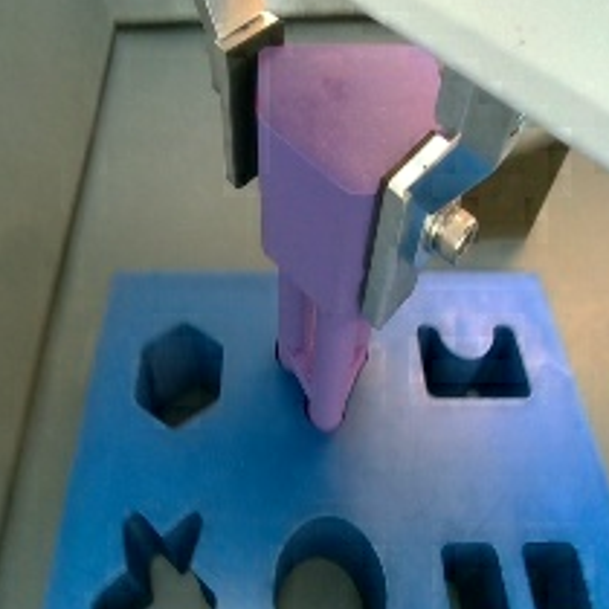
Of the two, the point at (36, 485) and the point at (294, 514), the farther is the point at (36, 485).
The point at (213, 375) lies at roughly 24.0 cm from the camera.
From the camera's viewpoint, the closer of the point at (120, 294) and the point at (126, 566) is the point at (126, 566).
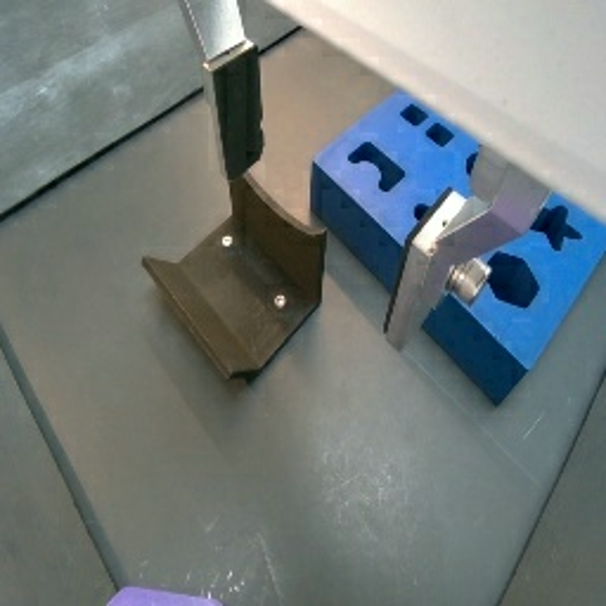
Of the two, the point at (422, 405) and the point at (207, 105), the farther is the point at (207, 105).
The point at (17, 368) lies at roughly 31.5 cm from the camera.
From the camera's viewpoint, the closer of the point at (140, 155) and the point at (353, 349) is the point at (353, 349).
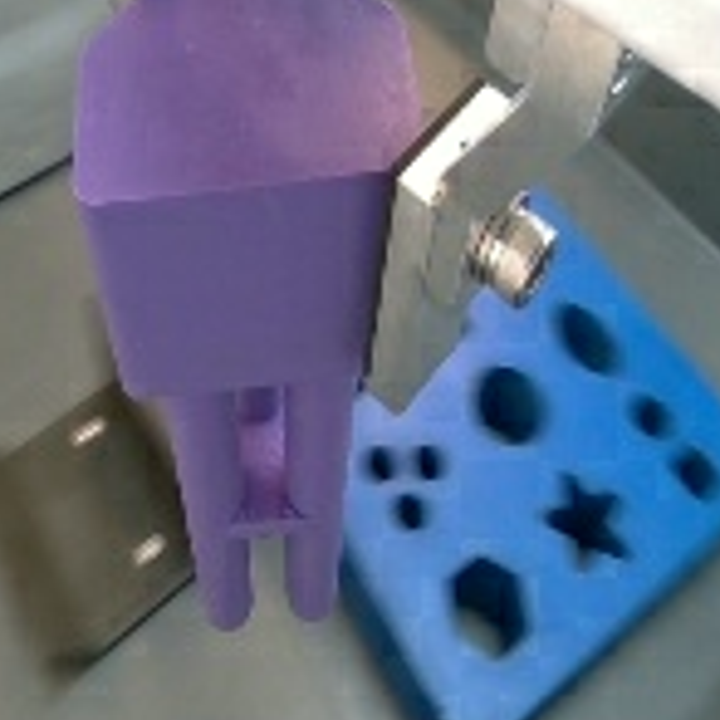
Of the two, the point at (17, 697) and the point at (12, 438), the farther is the point at (12, 438).
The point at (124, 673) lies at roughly 41.1 cm from the camera.
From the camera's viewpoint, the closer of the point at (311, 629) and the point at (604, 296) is the point at (311, 629).
